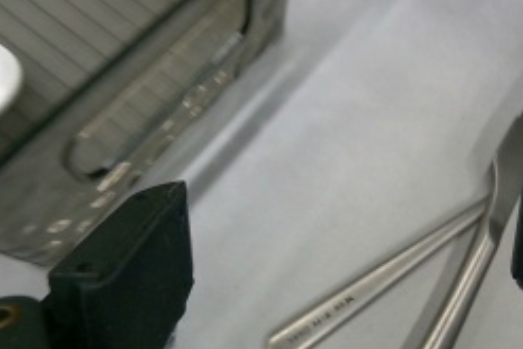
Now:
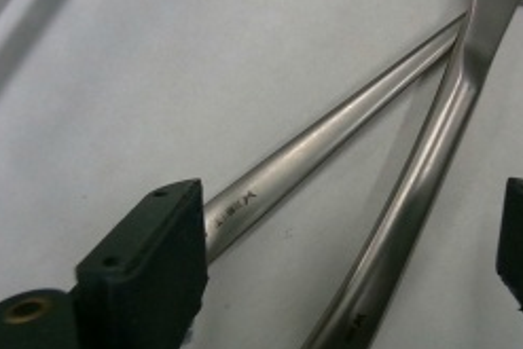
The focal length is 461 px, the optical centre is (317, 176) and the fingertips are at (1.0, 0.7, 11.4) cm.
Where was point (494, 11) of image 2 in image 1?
[507, 194]
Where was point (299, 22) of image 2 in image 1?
[384, 188]
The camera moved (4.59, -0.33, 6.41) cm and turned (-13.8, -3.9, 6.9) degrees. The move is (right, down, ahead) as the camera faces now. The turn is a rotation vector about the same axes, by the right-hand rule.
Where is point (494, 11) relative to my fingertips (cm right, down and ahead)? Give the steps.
In image 1: (507, 194)
Lens distortion: small
Without the rotation = (507, 194) rotated by (13.8, 3.9, -6.9) degrees = (544, 54)
Disparity in x = 544 - 494 = 50 px
Pixels from centre = 544 - 317 = 227 px
Depth = (focal length * move right - pixels from centre * move ahead) / disparity = (461 * 4.59 - 227 * 6.41) / 50 = (2115.99 - 1455.07) / 50 = 660.92 / 50 = 13.2 cm
Right of the camera = (x - centre x) * depth / focal length = (494 - 317) * 13.2 / 461 = 5.1 cm
Down from the camera = (y - centre y) * depth / focal length = (11 - 176) * 13.2 / 461 = -4.7 cm
From the fingertips = (right, down, depth) - fingertips = (5.1, -4.7, 13.2) - (1.0, 0.7, 11.4) = (4.1, -5.4, 1.8) cm
Is that point where the fingertips would close? no
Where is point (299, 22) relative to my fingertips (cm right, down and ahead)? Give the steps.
In image 1: (384, 188)
Lens distortion: small
Without the rotation = (384, 188) rotated by (13.8, 3.9, -6.9) degrees = (413, 65)
Disparity in x = 413 - 299 = 114 px
Pixels from centre = 413 - 317 = 96 px
Depth = (focal length * move right - pixels from centre * move ahead) / disparity = (461 * 4.59 - 96 * 6.41) / 114 = (2115.99 - 615.36) / 114 = 1500.63 / 114 = 13.2 cm
Right of the camera = (x - centre x) * depth / focal length = (299 - 317) * 13.2 / 461 = -0.5 cm
Down from the camera = (y - centre y) * depth / focal length = (22 - 176) * 13.2 / 461 = -4.4 cm
From the fingertips = (right, down, depth) - fingertips = (-0.5, -4.4, 13.2) - (1.0, 0.7, 11.4) = (-1.5, -5.1, 1.8) cm
Is that point where the fingertips would close? no
